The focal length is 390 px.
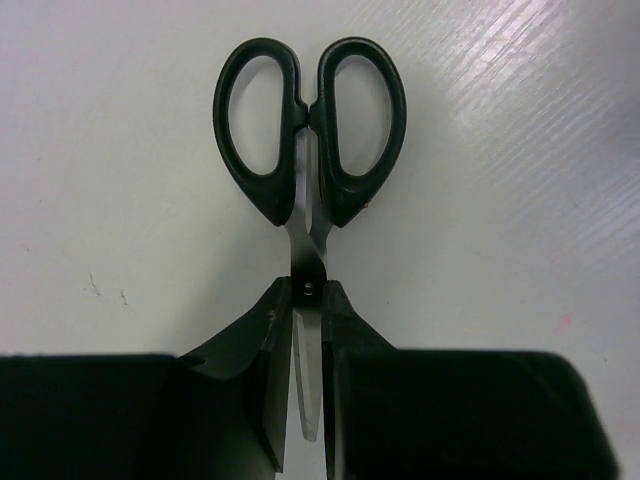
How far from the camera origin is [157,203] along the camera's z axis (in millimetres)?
167

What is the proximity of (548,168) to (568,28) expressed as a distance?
4.3 cm

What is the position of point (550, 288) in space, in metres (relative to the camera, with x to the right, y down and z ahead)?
(0.086, 0.016, 0.146)

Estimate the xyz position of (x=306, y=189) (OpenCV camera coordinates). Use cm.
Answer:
(-0.6, -2.0, 13.8)

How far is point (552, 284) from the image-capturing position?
0.146 metres

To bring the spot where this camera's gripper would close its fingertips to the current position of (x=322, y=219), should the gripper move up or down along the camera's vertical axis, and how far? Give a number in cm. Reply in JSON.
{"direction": "up", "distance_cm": 2.6}

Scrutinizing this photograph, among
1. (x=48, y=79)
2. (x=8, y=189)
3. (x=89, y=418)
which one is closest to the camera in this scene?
(x=89, y=418)

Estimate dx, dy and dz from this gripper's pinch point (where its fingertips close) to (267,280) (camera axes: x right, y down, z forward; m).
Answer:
(-0.018, -0.001, 0.019)

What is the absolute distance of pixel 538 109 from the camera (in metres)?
0.129

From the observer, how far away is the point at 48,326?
201 millimetres

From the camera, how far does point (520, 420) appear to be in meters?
0.031

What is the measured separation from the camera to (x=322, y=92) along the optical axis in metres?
0.127

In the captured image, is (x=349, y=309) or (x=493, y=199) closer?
(x=349, y=309)

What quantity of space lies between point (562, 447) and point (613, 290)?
0.470 ft

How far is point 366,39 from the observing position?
12.6 centimetres

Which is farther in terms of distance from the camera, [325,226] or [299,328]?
[299,328]

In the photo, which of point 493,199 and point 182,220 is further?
point 182,220

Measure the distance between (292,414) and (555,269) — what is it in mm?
132

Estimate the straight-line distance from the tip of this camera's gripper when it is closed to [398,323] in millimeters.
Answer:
43

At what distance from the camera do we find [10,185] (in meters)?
0.179

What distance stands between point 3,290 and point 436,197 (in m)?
0.218

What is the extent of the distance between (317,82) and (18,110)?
0.443 ft

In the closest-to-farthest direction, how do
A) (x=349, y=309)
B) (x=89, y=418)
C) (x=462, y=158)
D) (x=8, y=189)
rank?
(x=89, y=418) → (x=349, y=309) → (x=462, y=158) → (x=8, y=189)

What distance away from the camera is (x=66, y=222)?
179mm

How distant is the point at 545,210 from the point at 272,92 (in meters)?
0.107

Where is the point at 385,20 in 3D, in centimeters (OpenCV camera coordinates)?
(2.1, -7.5, 13.0)

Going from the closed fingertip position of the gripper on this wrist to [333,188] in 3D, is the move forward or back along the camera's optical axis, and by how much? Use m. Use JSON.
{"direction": "back", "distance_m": 0.018}
